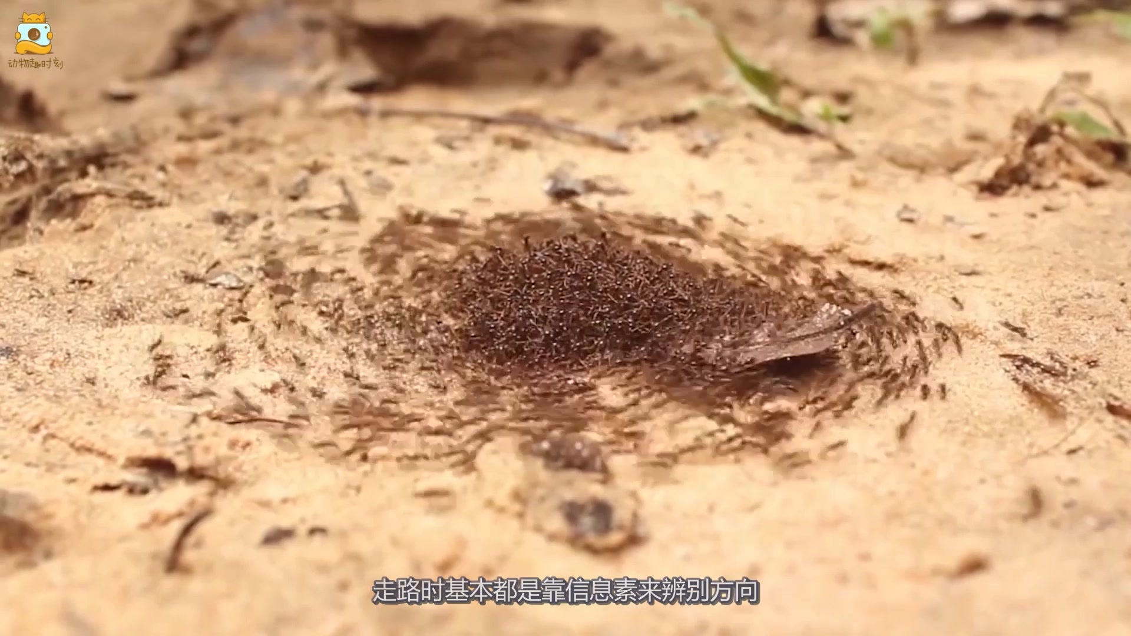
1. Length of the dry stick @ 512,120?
The estimated length of the dry stick @ 512,120 is 90 mm.
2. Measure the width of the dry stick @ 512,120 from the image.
Width-wise, the dry stick @ 512,120 comes in at 3 mm.
